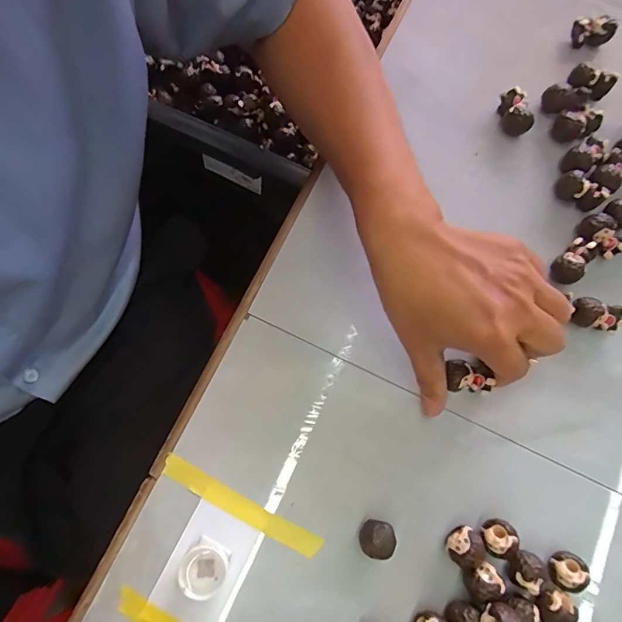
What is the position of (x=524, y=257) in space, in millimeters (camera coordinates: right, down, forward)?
(140, -35, 283)

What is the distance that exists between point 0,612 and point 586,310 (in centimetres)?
66.9

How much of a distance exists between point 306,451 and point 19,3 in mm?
315

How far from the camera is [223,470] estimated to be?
1.054 ft

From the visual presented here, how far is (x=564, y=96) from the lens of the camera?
1.277 ft

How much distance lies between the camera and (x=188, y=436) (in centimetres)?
32.7

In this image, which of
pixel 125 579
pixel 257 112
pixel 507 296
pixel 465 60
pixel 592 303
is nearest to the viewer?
pixel 507 296

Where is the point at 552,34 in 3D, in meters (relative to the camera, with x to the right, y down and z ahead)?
(0.250, -0.286, 0.446)

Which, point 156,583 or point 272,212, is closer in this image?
point 156,583

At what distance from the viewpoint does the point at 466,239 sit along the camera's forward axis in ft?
0.953

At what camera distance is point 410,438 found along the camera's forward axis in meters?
0.337

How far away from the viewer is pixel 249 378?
0.343 meters

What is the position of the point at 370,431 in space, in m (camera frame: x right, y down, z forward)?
(0.047, 0.095, 0.340)

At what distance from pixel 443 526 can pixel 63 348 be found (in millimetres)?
344

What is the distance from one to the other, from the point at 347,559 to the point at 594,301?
0.278 meters

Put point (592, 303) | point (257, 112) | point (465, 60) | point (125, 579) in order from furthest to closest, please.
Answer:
point (257, 112) → point (465, 60) → point (592, 303) → point (125, 579)

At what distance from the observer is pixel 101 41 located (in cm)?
24.9

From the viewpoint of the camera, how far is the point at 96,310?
15.53 inches

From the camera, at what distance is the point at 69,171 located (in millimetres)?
281

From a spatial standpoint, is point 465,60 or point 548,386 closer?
point 548,386

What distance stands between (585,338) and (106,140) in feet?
1.298

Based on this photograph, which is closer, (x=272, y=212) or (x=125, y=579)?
(x=125, y=579)

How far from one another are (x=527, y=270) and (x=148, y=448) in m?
0.377
